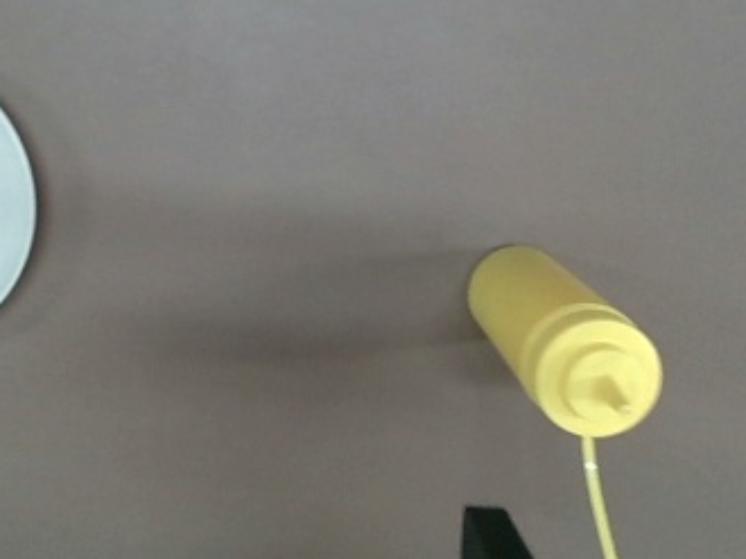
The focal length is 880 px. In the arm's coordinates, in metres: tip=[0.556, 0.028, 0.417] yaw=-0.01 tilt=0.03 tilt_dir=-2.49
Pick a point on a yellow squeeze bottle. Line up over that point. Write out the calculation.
Yellow squeeze bottle: at (584, 363)
Going straight down, the gripper lands at: (264, 212)
Error right in the image ≈ 0.157 m
Error up in the image ≈ -0.050 m
Image right, in the arm's axes = (cos(yaw), sin(yaw)) = (cos(-0.01), sin(-0.01)) = (1.000, -0.010)
Image up, in the arm's axes = (-sin(yaw), cos(yaw)) = (0.010, 1.000)
Move = error right × image right + error up × image up = 0.157 × (1.000, -0.010) + (-0.050) × (0.010, 1.000) = (0.157, -0.052) m
Target = tip + move = (0.556, 0.028) + (0.157, -0.052) = (0.713, -0.024) m
Distance to move = √(0.157² + (-0.052)²) = 0.165 m
Lined up before the move (within 0.02 m)? 0.165 ≥ 0.02, so no
